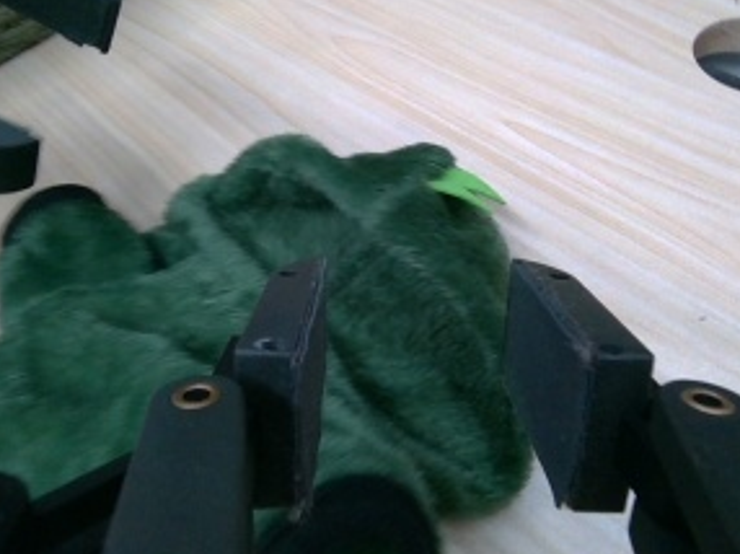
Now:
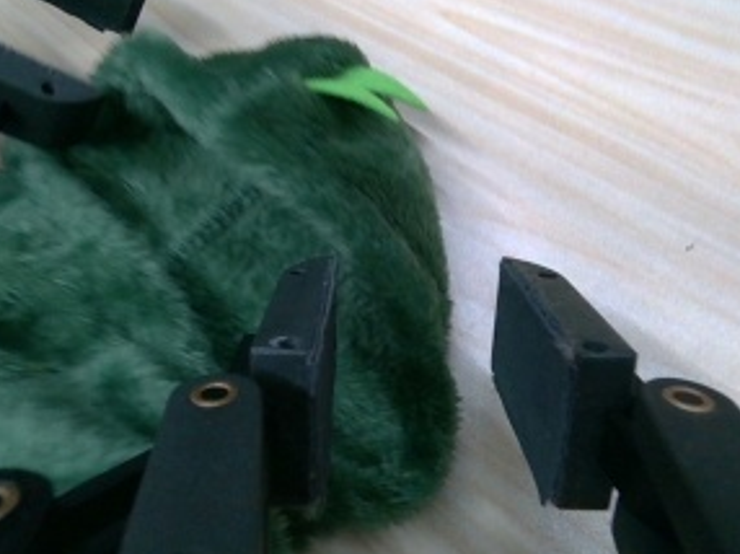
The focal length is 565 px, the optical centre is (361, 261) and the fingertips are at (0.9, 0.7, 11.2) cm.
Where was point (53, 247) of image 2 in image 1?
[225, 293]
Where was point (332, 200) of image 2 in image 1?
[458, 274]
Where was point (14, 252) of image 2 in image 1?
[199, 296]
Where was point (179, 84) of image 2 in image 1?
[327, 175]
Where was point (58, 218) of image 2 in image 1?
[226, 272]
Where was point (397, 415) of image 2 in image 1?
[484, 434]
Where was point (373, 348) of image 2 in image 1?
[465, 383]
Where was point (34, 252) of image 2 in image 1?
[214, 297]
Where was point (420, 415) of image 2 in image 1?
[508, 433]
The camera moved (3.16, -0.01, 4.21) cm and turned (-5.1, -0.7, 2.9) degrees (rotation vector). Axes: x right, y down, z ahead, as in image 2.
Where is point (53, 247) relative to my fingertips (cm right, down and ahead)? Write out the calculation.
Same point in image 1: (225, 293)
Lens distortion: small
Without the rotation = (225, 293) rotated by (5.1, 0.7, -2.9) degrees = (233, 249)
Disparity in x = 233 - 53 = 180 px
Pixels from centre = 233 - 361 = -128 px
Depth = (focal length · move right - pixels from centre · move ahead) / disparity = (565 · 3.16 - (-128) · 4.21) / 180 = (1785.4 - (-538.88)) / 180 = 2324.28 / 180 = 12.9 cm
Right of the camera = (x - centre x) · depth / focal length = (53 - 361) · 12.9 / 565 = -7.0 cm
Down from the camera = (y - centre y) · depth / focal length = (247 - 261) · 12.9 / 565 = -0.3 cm
Offset = (right, down, depth) - fingertips = (-7.0, -0.3, 12.9) - (0.9, 0.7, 11.2) = (-7.9, -1.0, 1.7) cm
Between the fingers? no
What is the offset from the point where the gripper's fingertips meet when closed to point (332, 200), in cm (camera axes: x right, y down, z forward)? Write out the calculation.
Same point in image 1: (458, 274)
Lens distortion: small
Without the rotation = (458, 274) rotated by (5.1, 0.7, -2.9) degrees = (465, 219)
Disparity in x = 465 - 332 = 133 px
Pixels from centre = 465 - 361 = 104 px
Depth = (focal length · move right - pixels from centre · move ahead) / disparity = (565 · 3.16 - 104 · 4.21) / 133 = (1785.4 - 437.84) / 133 = 1347.56 / 133 = 10.1 cm
Right of the camera = (x - centre x) · depth / focal length = (332 - 361) · 10.1 / 565 = -0.5 cm
Down from the camera = (y - centre y) · depth / focal length = (200 - 261) · 10.1 / 565 = -1.1 cm
Offset = (right, down, depth) - fingertips = (-0.5, -1.1, 10.1) - (0.9, 0.7, 11.2) = (-1.4, -1.8, -1.1) cm
Between the fingers? no
